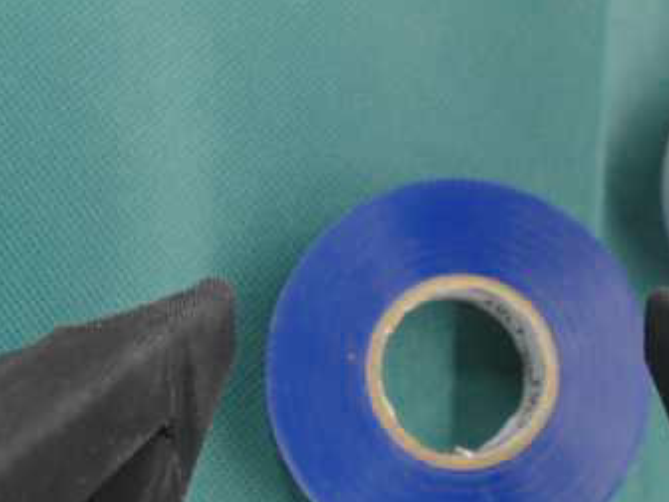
Say the depth of pixel column 472, row 134. Measure in centimeters. Roughly is fine. Digits only. 26
Find the distance between pixel column 460, row 329 and pixel column 472, row 134. Measure in centimeters. Roughly is fine. Digits only. 4
Q: distance between pixel column 474, row 42 and pixel column 90, row 361, in centimeters? Roughly is fine. Digits only. 15
What's the distance from my viewpoint to pixel column 78, row 208, in centimeters? Roughly is fine. Digits only. 25
Would you say pixel column 90, row 361 or pixel column 460, row 329 is farther from the camera? pixel column 460, row 329
What's the z-distance of pixel column 86, row 220 from the camera, in centimeters? Roughly is fine. Digits only. 24
At what distance from the camera does pixel column 474, row 42 appear, in centimeters? Roughly is fine. Digits only. 26
Measure pixel column 86, row 220 to pixel column 552, row 156, straight line. Measure in centimeters. Roughly is fine. Digits only. 9
